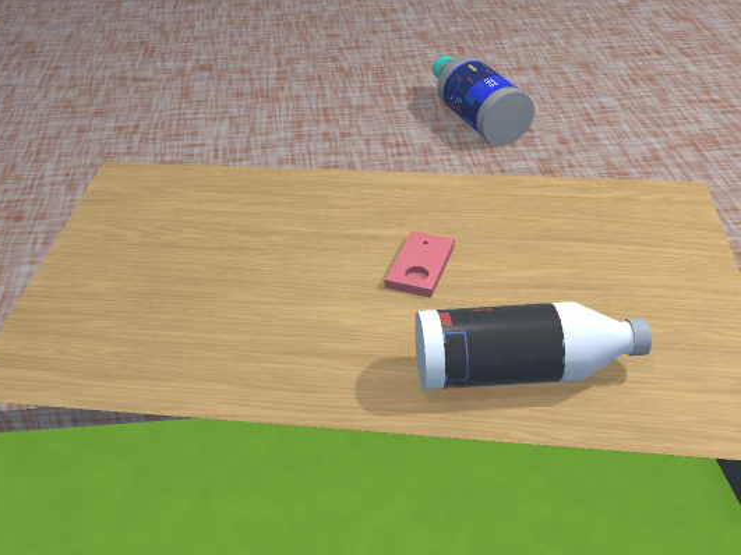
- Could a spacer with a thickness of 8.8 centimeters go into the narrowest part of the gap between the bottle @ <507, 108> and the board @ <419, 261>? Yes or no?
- yes
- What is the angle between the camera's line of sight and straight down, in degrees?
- approximately 52°
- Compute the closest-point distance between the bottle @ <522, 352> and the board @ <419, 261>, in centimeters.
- approximately 7.4 centimeters
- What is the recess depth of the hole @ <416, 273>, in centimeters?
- approximately 0.7 centimeters
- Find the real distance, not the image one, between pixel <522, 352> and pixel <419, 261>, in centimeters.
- approximately 18.6 centimeters
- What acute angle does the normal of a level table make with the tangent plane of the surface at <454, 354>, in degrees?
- approximately 34°
